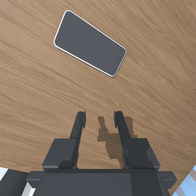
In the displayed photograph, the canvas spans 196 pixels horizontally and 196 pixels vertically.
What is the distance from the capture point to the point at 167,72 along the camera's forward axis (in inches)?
11.42

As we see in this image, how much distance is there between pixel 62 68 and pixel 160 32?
26.5 cm

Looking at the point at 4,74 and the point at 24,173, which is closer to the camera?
the point at 4,74

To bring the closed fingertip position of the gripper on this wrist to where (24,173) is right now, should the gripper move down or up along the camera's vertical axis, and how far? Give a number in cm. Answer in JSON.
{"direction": "down", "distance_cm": 25.8}

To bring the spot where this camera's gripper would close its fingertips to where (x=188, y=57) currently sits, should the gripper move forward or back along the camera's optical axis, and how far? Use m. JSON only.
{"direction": "forward", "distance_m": 0.149}

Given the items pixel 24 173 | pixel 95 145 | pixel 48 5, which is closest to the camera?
pixel 48 5

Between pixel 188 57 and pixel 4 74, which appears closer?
pixel 4 74

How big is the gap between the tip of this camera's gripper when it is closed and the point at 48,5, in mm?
226

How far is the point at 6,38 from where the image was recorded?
18.2cm

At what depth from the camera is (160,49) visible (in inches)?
10.46

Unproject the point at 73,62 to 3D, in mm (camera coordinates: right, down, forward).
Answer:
(-54, -81, 220)

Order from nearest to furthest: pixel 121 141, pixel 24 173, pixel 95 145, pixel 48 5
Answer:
1. pixel 121 141
2. pixel 48 5
3. pixel 95 145
4. pixel 24 173

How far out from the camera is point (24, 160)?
24.8 cm

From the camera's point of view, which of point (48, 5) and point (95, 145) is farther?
point (95, 145)

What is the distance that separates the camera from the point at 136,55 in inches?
9.94

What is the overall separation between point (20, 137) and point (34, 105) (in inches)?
3.34

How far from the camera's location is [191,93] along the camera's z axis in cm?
33.6

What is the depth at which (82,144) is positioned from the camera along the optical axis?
10.97 inches

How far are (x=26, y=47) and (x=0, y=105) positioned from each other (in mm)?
134

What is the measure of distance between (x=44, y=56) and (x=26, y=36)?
0.150 feet

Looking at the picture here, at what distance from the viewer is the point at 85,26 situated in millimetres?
201

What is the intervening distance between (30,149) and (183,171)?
63.2 cm

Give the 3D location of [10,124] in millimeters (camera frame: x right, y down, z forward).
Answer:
(-197, 60, 219)

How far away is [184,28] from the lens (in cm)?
26.7

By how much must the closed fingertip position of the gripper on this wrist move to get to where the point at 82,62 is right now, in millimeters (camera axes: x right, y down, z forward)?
(-39, -107, 78)

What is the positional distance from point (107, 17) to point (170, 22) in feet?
0.58

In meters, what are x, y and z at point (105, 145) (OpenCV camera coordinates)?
(0.022, 0.145, 0.299)
